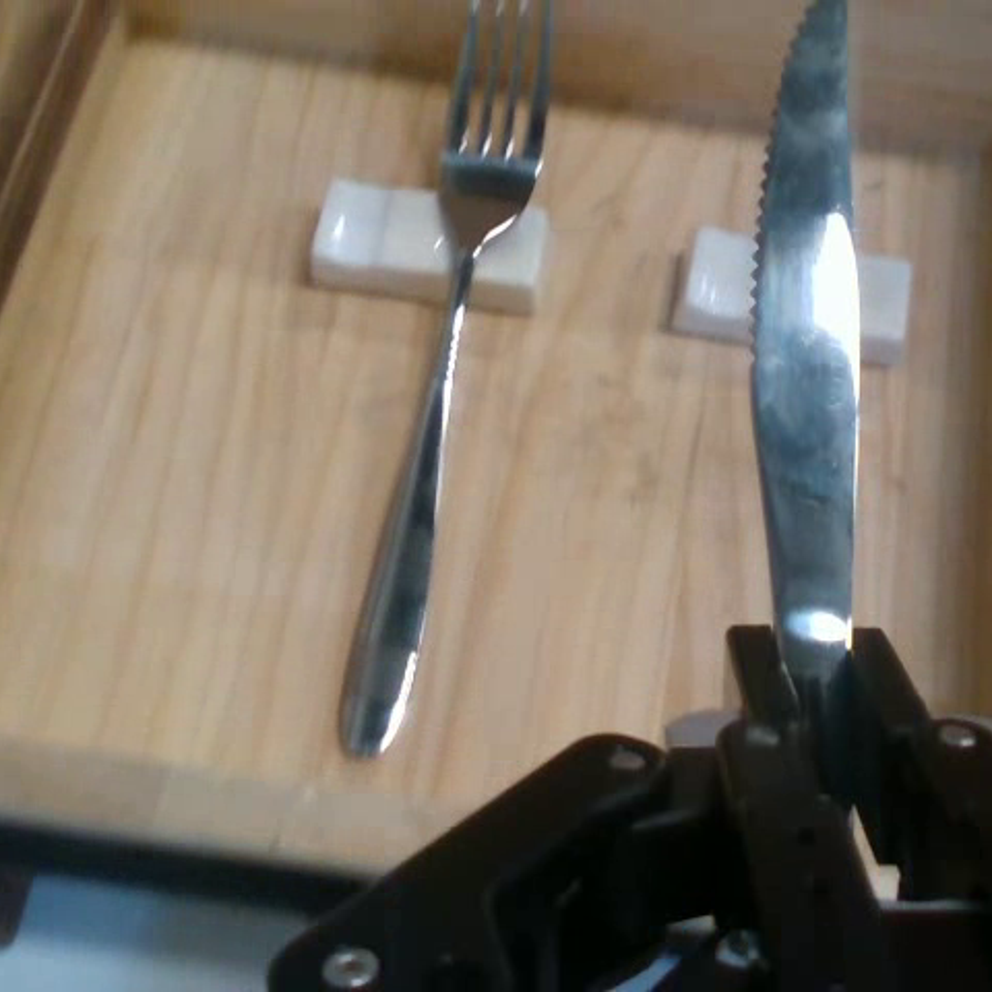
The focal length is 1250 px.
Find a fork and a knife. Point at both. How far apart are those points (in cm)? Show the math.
Fork: pixel (488, 174), depth ≈ 41.1 cm
Knife: pixel (804, 294), depth ≈ 17.2 cm
Gap across the image ≈ 9.9 cm
Depth gap = 41.1 − 17.2 = 23.9 cm
Straight-line distance = √(gap across the image² + depth gap²) = √(9.9² + 23.9²) = 25.9 cm
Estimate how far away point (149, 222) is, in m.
0.426
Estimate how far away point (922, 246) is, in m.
0.437
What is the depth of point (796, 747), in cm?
13.6
